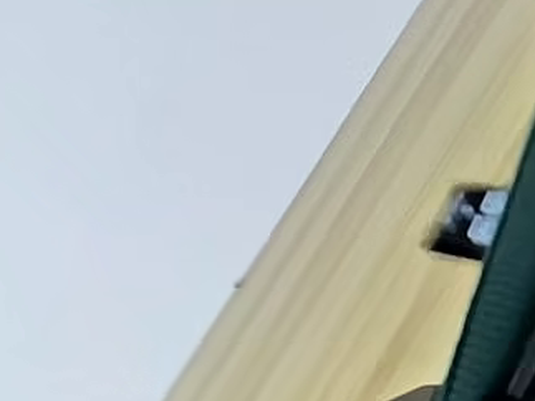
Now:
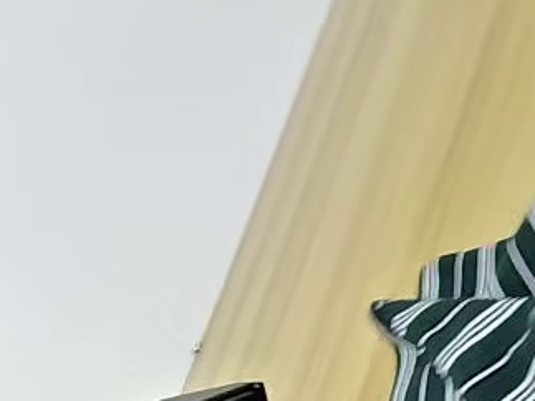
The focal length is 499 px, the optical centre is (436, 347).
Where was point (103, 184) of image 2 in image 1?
[180, 136]
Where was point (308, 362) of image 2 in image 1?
[338, 314]
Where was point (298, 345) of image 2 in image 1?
[330, 301]
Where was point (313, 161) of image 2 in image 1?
[362, 157]
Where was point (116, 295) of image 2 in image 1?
[171, 231]
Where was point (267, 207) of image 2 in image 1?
[311, 184]
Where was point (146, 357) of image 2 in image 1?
[184, 288]
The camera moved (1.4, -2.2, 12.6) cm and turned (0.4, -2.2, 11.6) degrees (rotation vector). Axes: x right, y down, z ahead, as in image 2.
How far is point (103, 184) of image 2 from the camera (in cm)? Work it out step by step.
Same point in image 1: (180, 136)
Lens distortion: small
With the camera's turn undone = (180, 136) rotated by (-0.4, 2.2, -11.6) degrees = (169, 197)
Parallax in x = 169 - 103 = 66 px
Pixels from centre = 169 - 436 = -267 px
Depth = (focal length · move right - pixels from centre · move ahead) / parallax = (499 · 1.4 - (-267) · 12.6) / 66 = (698.6 - (-3364.2)) / 66 = 4062.8 / 66 = 61.6 cm
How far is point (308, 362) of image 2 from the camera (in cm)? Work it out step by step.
Same point in image 1: (338, 314)
Lens distortion: small
With the camera's turn undone = (338, 314) rotated by (-0.4, 2.2, -11.6) degrees = (353, 336)
Parallax in x = 353 - 308 = 45 px
Pixels from centre = 353 - 436 = -83 px
Depth = (focal length · move right - pixels from centre · move ahead) / parallax = (499 · 1.4 - (-83) · 12.6) / 45 = (698.6 - (-1045.8)) / 45 = 1744.4 / 45 = 38.8 cm
